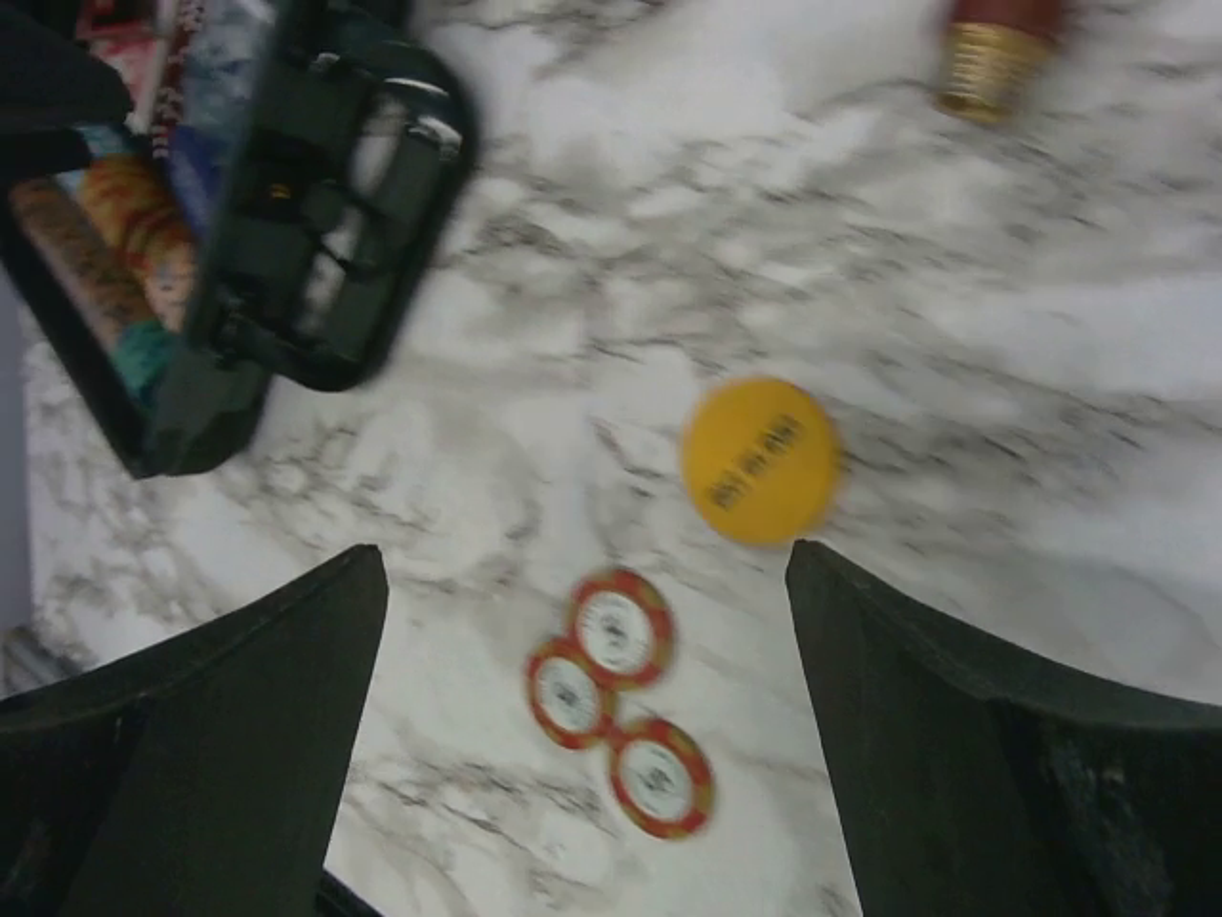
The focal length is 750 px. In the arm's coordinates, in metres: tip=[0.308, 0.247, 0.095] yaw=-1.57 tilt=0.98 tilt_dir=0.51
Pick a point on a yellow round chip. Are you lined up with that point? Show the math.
Yellow round chip: at (760, 459)
Going straight down, the gripper lands at: (758, 516)
Error right in the picture ≈ 0.001 m
Error up in the picture ≈ 0.016 m
Picture right, in the arm's axes = (cos(yaw), sin(yaw)) = (cos(-1.57), sin(-1.57)) = (0.001, -1.000)
Picture up, in the arm's axes = (-sin(yaw), cos(yaw)) = (1.000, 0.001)
Move = error right × picture right + error up × picture up = 0.001 × (0.001, -1.000) + 0.016 × (1.000, 0.001) = (0.016, -0.001) m
New position = tip + move = (0.308, 0.247) + (0.016, -0.001) = (0.324, 0.246) m
Distance to move = √(0.016² + (-0.001)²) = 0.016 m
Lined up (within 0.02 m)? 0.016 < 0.02, so yes
